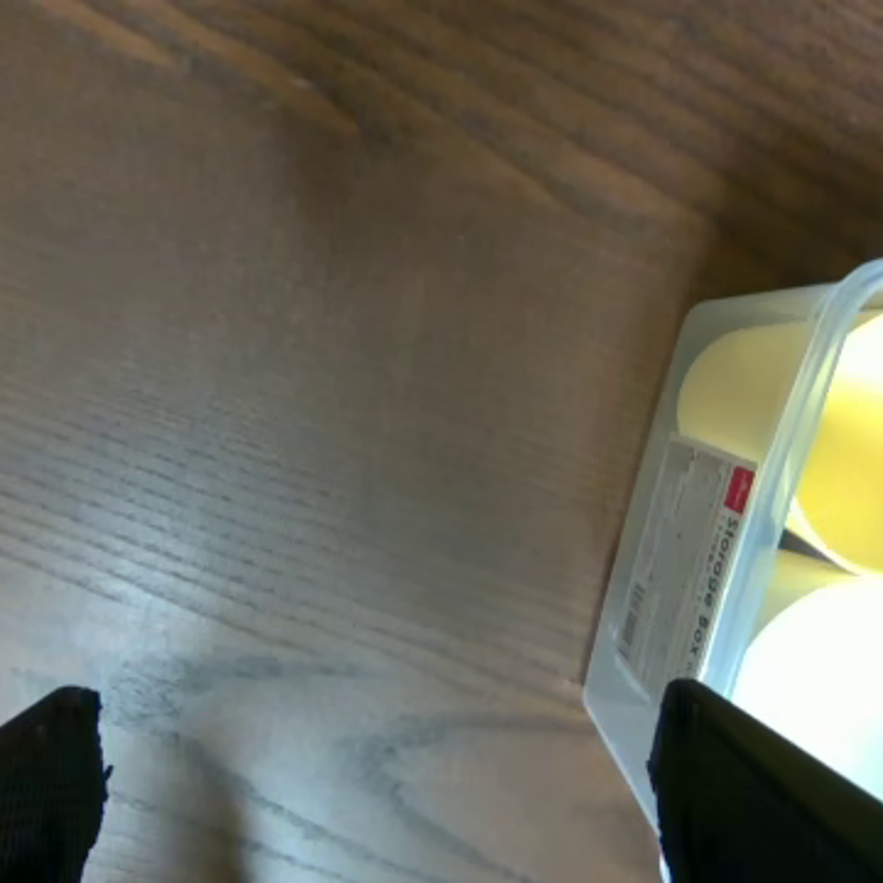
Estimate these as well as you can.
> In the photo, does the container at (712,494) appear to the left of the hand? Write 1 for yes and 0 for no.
0
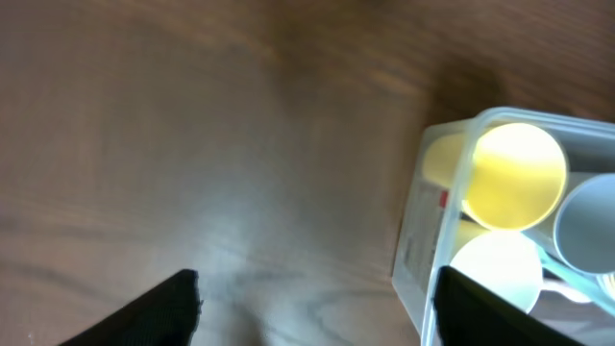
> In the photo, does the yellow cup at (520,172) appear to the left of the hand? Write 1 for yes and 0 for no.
0
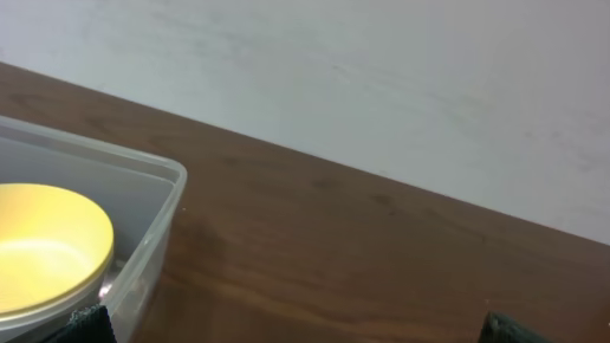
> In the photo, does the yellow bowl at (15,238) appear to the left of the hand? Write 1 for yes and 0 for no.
1
